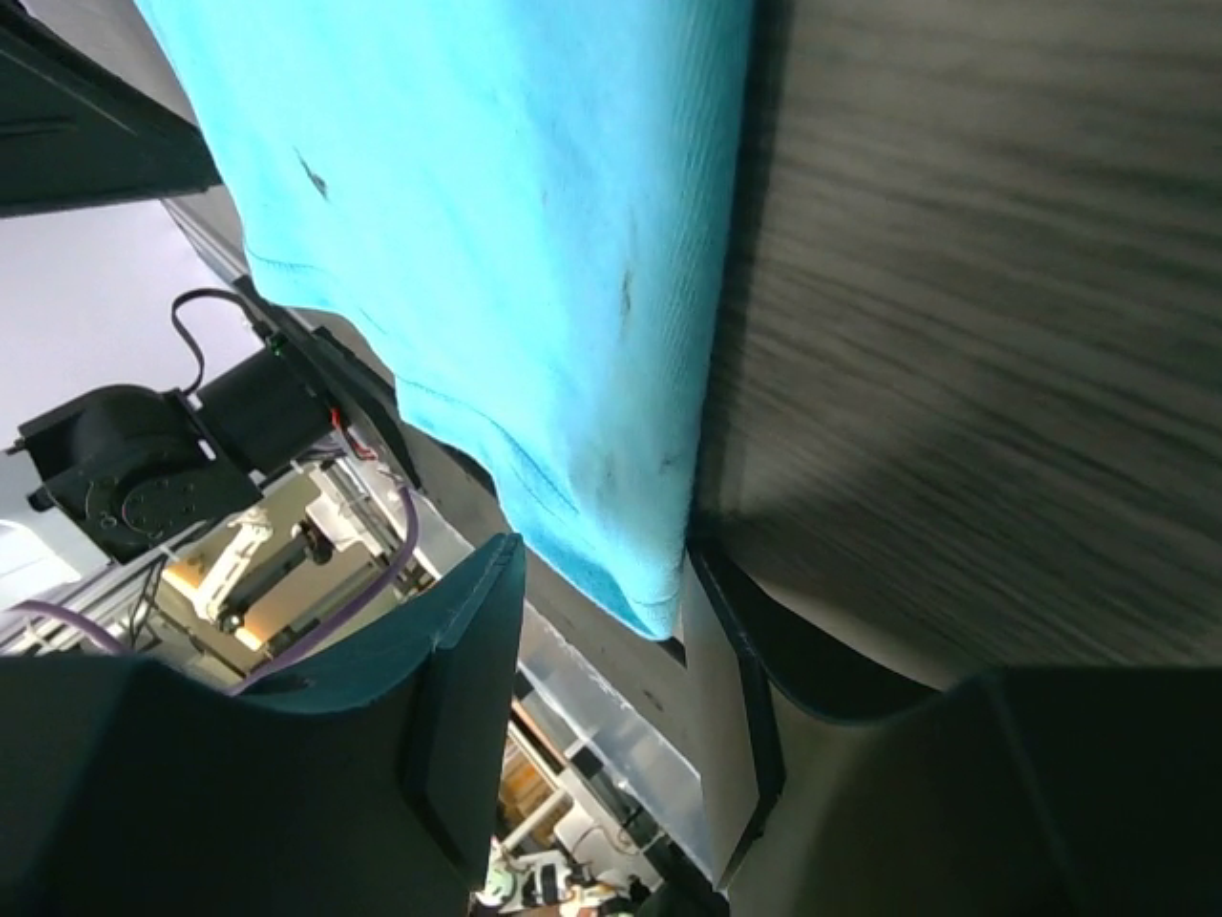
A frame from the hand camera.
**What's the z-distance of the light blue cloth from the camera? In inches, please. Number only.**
4.3

